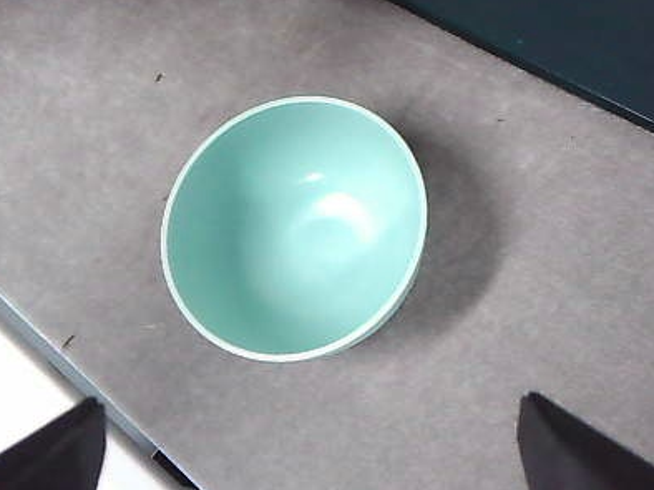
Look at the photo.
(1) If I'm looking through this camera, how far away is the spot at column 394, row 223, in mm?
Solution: ~352 millimeters
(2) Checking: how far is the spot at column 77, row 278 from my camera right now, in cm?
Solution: ~40.8 centimeters
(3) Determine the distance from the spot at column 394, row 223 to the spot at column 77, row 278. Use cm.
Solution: ~18.0 centimeters
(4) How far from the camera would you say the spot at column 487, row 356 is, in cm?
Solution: ~33.4 centimeters
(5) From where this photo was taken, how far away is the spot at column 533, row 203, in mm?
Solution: ~348 millimeters
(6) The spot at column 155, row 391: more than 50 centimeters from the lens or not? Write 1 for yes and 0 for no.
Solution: 0
